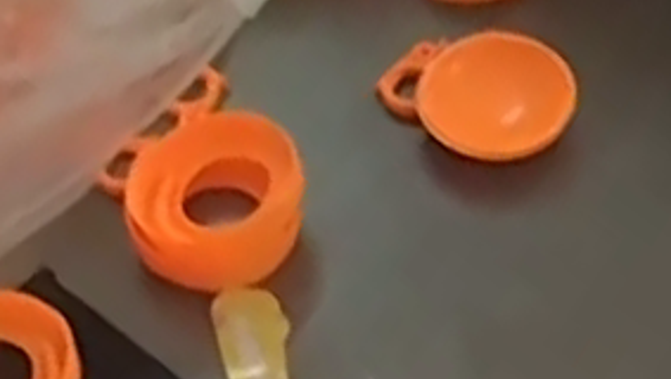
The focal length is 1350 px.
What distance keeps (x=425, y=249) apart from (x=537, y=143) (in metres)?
0.055

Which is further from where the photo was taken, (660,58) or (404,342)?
(660,58)

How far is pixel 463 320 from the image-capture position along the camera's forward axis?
45.2 centimetres

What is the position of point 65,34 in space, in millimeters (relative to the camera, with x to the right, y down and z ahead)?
(-77, -44, 399)

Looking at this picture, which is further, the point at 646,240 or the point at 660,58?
the point at 660,58

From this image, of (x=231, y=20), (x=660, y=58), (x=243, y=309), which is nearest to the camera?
(x=231, y=20)

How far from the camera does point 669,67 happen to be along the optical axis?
0.513m

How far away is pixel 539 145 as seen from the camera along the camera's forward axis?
47.7 centimetres

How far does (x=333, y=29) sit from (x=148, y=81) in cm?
13.5

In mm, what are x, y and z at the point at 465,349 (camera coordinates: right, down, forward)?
(43, 53, 447)

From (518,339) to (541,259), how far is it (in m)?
0.032

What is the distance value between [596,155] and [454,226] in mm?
62

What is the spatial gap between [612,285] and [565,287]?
0.017 m

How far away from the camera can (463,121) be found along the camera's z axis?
1.566ft

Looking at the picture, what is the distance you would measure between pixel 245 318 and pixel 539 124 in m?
0.125

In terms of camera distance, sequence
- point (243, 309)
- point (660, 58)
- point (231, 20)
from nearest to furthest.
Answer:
point (231, 20)
point (243, 309)
point (660, 58)

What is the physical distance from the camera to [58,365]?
0.434m

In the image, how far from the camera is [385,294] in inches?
18.08

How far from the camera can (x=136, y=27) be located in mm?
401

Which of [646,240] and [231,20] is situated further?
[646,240]

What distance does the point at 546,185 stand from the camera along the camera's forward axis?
484 mm

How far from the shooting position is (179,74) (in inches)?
16.73

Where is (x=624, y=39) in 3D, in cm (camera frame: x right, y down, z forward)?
(11.2, -5.9, 52.2)
